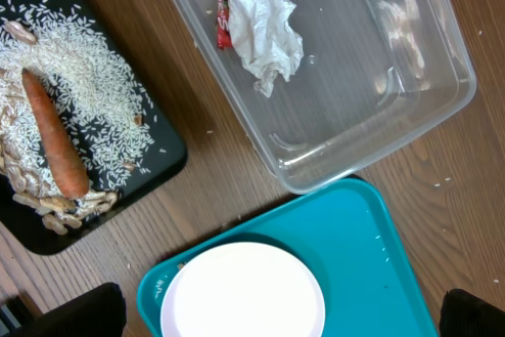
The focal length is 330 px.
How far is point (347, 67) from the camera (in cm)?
35.9
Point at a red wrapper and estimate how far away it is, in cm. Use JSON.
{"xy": [220, 25], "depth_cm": 31.0}
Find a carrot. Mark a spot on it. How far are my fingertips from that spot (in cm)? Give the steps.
Where the fingertips would meet: at (281, 302), depth ≈ 9.5 cm
Carrot: at (69, 172), depth ≈ 31.4 cm
Forward = object depth − fingertip depth = 31.4 − 9.5 = 21.9 cm
Right of the fingertips ≈ -20.5 cm
Down from the fingertips ≈ -4.5 cm
Distance = √(forward² + right² + down²) = √(21.9² + (-20.5)² + (-4.5)²) = 30.3 cm
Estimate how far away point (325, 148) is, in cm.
37.1
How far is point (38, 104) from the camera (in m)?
0.306
